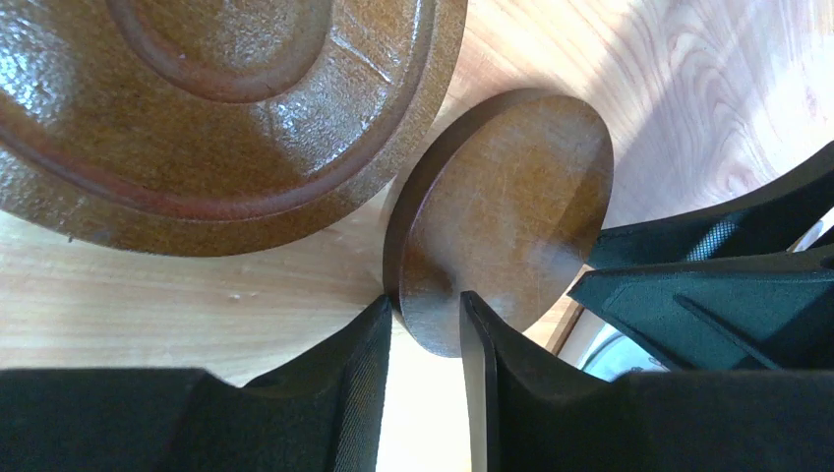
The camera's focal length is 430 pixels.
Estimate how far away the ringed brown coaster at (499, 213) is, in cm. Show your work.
Real size ≈ 10.1 cm
Edges: (412, 334), (582, 102)
Size in the image = sqrt((582 - 412)^2 + (334 - 102)^2) = 288 px
Depth = focal length * real size / size in the image = 430 * 10.1 / 288 = 15.1 cm
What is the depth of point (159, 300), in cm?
10.5
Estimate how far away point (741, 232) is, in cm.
18.4
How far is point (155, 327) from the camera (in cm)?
10.8
